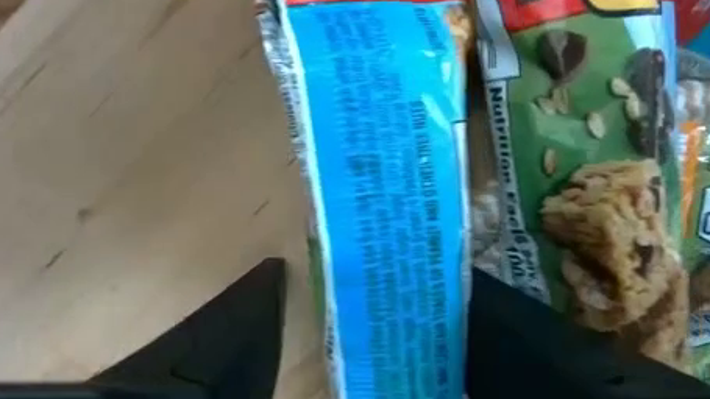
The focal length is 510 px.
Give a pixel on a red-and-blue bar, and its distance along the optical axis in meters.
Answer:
[373, 181], 0.069 meters

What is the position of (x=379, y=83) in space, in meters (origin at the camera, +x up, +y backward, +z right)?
(0.015, -0.067, 0.003)

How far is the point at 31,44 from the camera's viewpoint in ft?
0.264

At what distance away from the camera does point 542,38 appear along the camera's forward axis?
0.074m

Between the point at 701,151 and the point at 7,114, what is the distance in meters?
0.126

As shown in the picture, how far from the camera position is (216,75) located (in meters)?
0.088

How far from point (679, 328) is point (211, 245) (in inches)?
3.25

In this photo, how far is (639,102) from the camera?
0.073 m

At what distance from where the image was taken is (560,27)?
73 mm

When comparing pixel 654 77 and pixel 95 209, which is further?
pixel 95 209

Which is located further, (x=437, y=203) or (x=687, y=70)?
(x=687, y=70)

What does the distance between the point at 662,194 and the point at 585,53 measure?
0.023m

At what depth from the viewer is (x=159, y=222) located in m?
0.097

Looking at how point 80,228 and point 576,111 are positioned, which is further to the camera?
point 80,228

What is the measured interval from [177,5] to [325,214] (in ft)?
0.147

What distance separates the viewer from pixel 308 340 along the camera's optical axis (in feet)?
0.372

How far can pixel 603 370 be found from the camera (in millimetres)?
64

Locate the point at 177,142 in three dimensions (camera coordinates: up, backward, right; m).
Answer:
(0.011, -0.092, -0.033)
